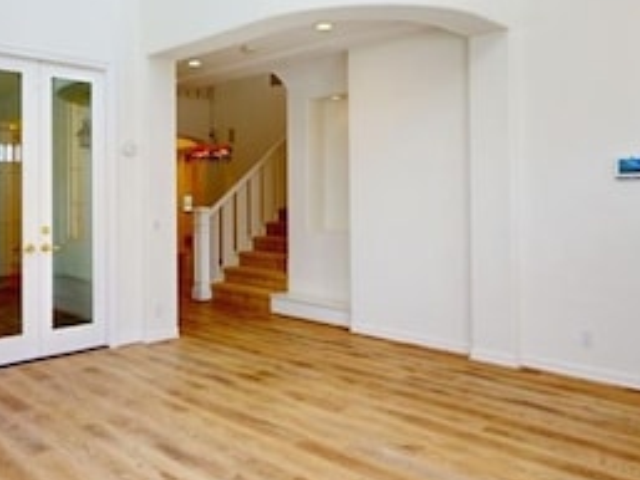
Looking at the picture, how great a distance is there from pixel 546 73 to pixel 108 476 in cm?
425

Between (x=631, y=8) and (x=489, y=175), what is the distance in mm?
1545

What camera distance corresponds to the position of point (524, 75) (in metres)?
5.25

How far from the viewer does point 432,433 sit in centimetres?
388

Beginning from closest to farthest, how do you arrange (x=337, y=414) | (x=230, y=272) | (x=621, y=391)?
(x=337, y=414), (x=621, y=391), (x=230, y=272)

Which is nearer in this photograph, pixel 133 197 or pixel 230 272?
pixel 133 197

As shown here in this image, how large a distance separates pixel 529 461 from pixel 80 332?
12.0ft

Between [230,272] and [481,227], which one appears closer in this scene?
[481,227]

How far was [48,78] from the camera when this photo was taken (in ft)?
16.4

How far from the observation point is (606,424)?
13.8 ft

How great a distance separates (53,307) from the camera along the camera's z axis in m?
5.20

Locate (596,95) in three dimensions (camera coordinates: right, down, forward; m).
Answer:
(2.00, -1.09, 4.95)

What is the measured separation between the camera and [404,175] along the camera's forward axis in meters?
6.12

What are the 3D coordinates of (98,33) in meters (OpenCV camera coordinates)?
(-1.97, -1.83, 5.24)

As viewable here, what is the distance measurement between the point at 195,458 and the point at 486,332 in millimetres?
3006

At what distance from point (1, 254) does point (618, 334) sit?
4739mm

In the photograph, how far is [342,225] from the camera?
7504 millimetres

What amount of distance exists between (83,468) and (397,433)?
1765mm

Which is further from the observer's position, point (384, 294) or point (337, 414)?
point (384, 294)

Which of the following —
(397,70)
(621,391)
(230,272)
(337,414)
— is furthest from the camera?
(230,272)

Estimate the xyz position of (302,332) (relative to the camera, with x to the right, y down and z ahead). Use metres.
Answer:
(-0.23, 0.92, 6.57)

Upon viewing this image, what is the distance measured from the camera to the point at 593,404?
4.58 meters

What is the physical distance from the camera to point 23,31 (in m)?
4.71
